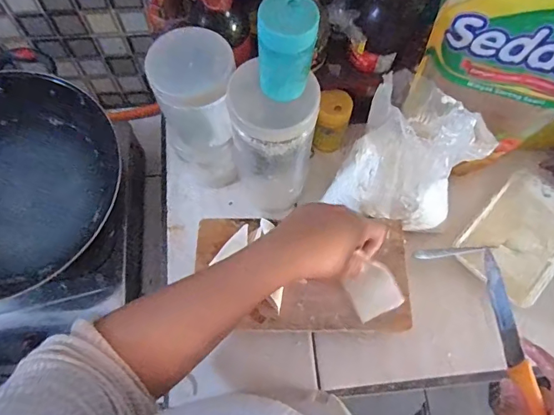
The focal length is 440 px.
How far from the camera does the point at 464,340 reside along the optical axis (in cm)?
55.1

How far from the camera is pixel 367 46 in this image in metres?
0.538

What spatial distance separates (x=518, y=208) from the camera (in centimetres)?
59.0

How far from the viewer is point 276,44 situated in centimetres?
35.4

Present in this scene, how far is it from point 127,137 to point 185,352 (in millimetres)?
466

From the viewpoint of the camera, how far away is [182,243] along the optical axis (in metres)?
0.591

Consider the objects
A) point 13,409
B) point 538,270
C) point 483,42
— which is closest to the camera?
point 13,409

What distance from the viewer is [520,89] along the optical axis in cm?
46.9

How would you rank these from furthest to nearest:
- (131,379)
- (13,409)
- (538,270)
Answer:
(538,270)
(131,379)
(13,409)

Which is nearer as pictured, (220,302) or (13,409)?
(13,409)

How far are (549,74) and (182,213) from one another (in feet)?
1.506

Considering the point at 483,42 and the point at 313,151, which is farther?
the point at 313,151

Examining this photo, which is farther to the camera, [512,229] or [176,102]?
[512,229]

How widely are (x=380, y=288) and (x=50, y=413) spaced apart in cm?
34.0

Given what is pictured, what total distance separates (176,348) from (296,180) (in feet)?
0.839

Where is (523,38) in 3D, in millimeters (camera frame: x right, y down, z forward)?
(241, -165, 428)

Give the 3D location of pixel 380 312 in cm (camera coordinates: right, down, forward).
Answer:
(11.7, 11.9, 49.4)

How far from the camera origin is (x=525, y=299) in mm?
532

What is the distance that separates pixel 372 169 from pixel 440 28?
0.162 meters

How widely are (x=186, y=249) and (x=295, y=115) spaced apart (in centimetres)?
25.0

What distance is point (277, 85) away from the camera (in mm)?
408

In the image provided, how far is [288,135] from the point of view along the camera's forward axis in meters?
0.429

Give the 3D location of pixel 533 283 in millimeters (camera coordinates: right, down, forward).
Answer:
(319, 94, 545)
